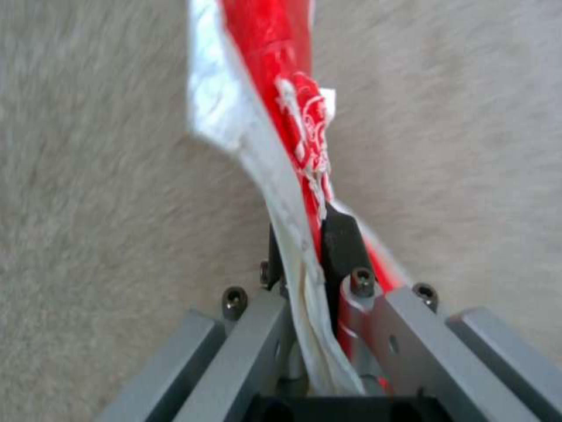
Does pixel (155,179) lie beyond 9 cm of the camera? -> Yes
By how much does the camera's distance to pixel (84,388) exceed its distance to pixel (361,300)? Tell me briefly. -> 2.6 cm behind.
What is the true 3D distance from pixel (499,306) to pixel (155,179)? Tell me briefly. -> 18.9 cm
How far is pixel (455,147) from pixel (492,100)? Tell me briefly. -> Roughly 4.1 cm.
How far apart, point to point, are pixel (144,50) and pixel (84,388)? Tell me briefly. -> Around 12.0 cm.
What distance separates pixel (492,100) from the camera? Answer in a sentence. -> Pixel (492,100) sits about 18.2 cm away.
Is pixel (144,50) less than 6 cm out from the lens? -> No
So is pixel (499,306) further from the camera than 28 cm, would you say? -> No
